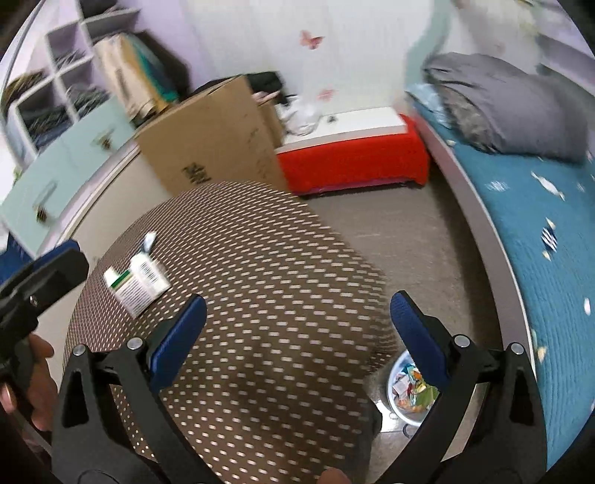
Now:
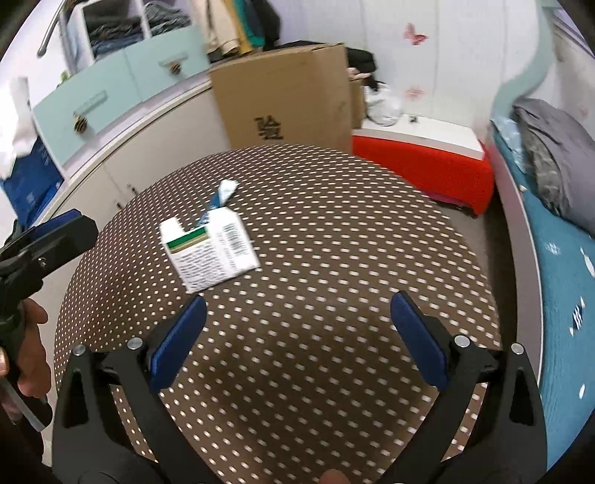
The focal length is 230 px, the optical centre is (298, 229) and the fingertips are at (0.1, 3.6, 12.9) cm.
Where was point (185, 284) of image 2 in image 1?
[128, 311]
